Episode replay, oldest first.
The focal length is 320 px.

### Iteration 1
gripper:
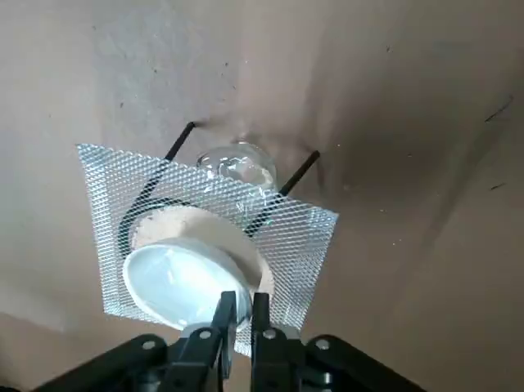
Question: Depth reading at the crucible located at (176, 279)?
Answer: 16.2 cm


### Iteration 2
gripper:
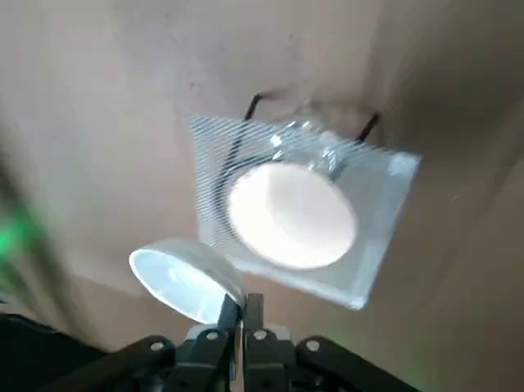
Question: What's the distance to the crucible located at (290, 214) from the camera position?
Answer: 20.0 cm


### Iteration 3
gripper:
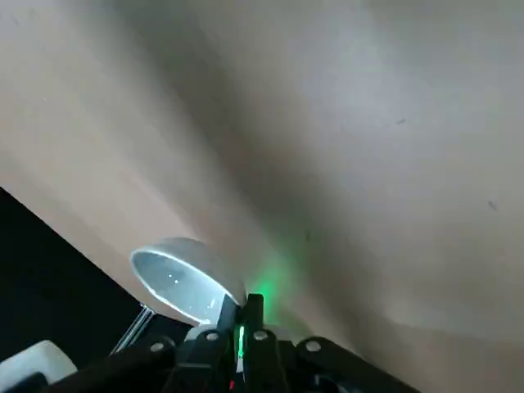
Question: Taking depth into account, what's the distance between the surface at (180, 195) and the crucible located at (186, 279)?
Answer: 32.7 cm

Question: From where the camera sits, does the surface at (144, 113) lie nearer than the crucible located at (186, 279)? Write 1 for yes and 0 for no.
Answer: 0

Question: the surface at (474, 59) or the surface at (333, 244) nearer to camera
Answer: the surface at (474, 59)


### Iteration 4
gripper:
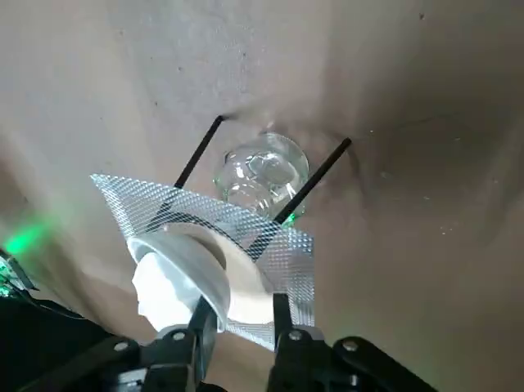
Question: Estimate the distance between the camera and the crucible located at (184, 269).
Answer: 14.2 cm

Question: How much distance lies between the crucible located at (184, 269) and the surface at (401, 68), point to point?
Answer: 17.2 cm

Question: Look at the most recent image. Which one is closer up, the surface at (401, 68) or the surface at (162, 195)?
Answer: the surface at (162, 195)

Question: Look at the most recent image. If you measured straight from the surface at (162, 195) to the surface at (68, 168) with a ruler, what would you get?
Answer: 35.8 cm

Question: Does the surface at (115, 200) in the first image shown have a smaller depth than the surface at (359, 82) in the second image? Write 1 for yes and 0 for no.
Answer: 1

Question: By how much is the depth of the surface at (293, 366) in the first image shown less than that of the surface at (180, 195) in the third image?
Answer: 39.8 cm

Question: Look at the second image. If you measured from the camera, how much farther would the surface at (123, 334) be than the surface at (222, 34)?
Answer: 44.4 cm

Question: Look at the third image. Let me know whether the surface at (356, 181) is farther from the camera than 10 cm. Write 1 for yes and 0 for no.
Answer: 1

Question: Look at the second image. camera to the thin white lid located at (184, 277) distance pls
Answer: 16.7 cm

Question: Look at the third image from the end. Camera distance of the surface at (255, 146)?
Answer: 18.2 cm

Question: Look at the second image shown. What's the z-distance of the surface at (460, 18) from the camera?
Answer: 21.9 cm

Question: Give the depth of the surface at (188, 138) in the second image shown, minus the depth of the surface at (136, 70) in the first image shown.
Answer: 8.9 cm

